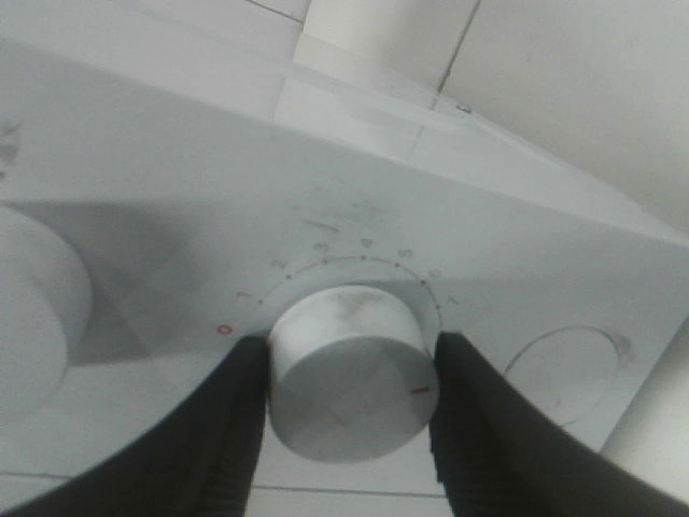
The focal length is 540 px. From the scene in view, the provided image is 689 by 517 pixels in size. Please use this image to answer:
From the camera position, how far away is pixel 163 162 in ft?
0.325

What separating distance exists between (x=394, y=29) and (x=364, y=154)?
417 millimetres

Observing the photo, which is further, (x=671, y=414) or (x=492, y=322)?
(x=671, y=414)

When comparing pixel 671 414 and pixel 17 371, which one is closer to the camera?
pixel 17 371

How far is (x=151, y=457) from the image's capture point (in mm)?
69

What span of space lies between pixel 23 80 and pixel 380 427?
0.091 meters

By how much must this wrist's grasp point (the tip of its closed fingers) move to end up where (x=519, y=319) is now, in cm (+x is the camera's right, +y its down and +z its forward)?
(4.2, -1.2, 1.1)

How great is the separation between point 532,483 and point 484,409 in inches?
0.79

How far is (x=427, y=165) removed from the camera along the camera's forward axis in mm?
114

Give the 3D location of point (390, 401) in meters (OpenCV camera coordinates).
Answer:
(0.009, 0.033, 0.108)

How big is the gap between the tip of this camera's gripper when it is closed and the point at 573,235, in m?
0.062

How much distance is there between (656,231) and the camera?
14.4 cm

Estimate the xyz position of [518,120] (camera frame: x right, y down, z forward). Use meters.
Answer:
(0.087, -0.059, 0.271)

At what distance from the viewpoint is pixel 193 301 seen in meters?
0.111

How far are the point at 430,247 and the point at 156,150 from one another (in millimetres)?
59

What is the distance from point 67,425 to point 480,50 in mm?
296

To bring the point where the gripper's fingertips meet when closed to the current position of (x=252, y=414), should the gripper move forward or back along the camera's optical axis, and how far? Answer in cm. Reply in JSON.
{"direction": "back", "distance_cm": 2.4}

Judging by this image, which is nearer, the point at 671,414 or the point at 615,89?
the point at 671,414

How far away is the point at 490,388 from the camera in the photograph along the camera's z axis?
0.316ft

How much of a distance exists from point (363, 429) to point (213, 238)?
0.049 meters

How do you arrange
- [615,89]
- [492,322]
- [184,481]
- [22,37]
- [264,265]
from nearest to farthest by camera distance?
[184,481] < [22,37] < [264,265] < [492,322] < [615,89]

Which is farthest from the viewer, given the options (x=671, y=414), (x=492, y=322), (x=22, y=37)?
(x=671, y=414)

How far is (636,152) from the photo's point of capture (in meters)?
0.197

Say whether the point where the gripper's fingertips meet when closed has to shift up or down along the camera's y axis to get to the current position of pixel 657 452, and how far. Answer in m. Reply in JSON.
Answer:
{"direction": "down", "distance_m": 0.032}

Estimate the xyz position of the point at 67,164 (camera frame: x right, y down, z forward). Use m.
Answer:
(-0.049, -0.013, 0.097)

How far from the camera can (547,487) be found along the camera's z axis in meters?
0.067

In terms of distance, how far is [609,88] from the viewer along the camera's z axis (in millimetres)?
218
